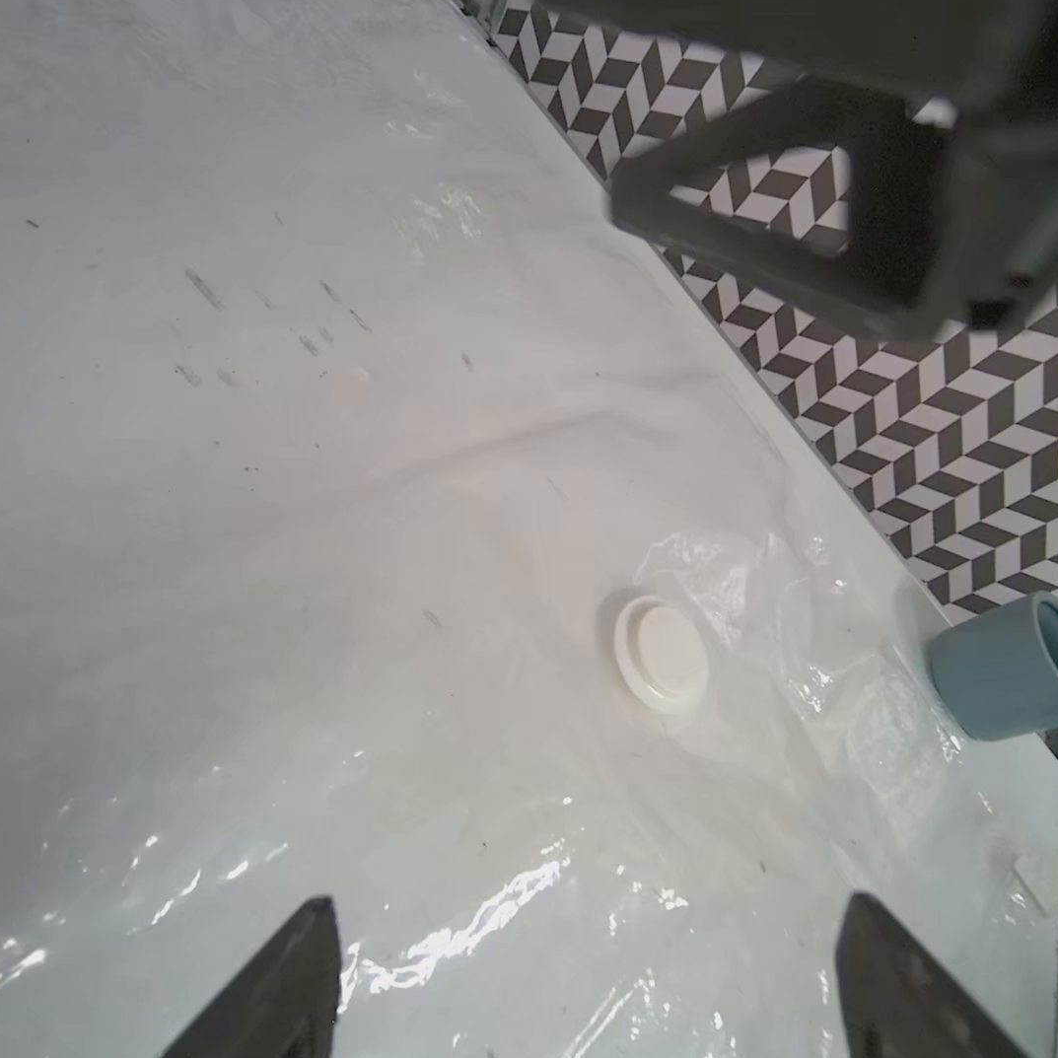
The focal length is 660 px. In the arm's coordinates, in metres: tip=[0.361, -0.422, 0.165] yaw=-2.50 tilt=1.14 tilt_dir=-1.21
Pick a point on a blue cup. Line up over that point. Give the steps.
Blue cup: at (1017, 669)
Spot straight below the gripper: (280, 939)
Offset right in the picture ≈ 0.387 m
Offset up in the picture ≈ 0.134 m
Picture right, in the arm's axes = (cos(yaw), sin(yaw)) = (cos(-2.50), sin(-2.50)) = (-0.801, -0.598)
Picture up, in the arm's axes = (-sin(yaw), cos(yaw)) = (0.598, -0.801)
Move = offset right × picture right + offset up × picture up = 0.387 × (-0.801, -0.598) + 0.134 × (0.598, -0.801) = (-0.230, -0.339) m
Target = tip + move = (0.361, -0.422) + (-0.230, -0.339) = (0.131, -0.761) m
Distance to move = √((-0.230)² + (-0.339)²) = 0.410 m
Lined up to begin with (within 0.02 m)? 0.410 ≥ 0.02, so no
